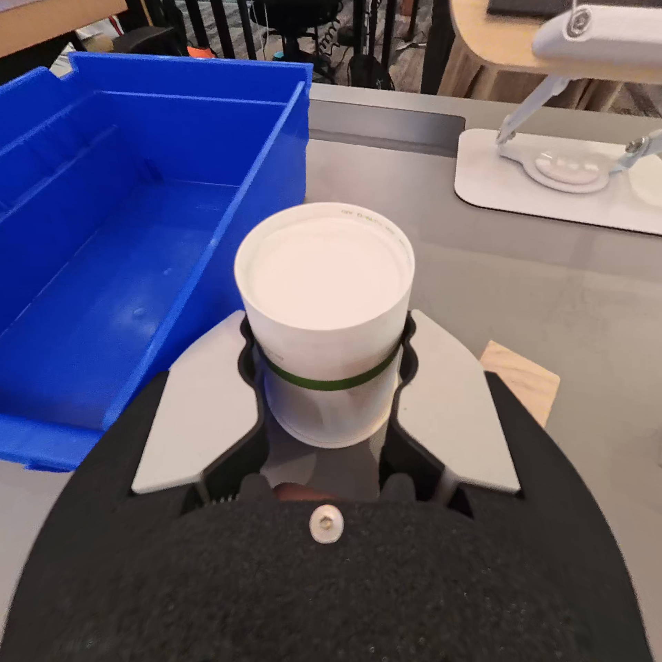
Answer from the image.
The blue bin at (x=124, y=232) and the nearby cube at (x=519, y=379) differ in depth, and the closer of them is the nearby cube.
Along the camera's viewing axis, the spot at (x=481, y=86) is 960 millimetres out.
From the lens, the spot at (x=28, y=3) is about 344 millimetres away.
